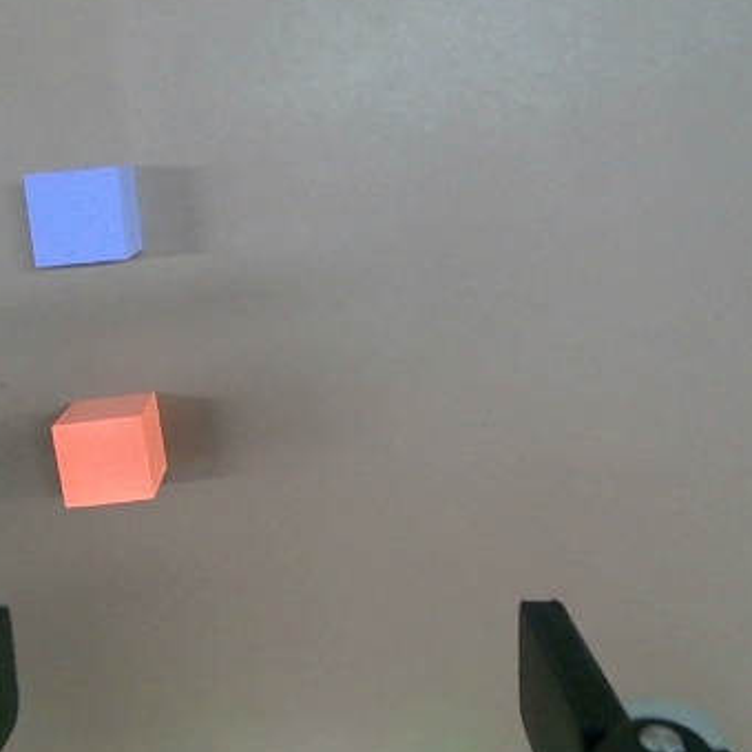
| move to the purple block @ (85,215) in tool frame | left by 139mm, up by 73mm, forward by 398mm |
| the orange block @ (109,447) left-right relation to gripper | left |
| end effector to the orange block @ (109,447) axial | 407mm |
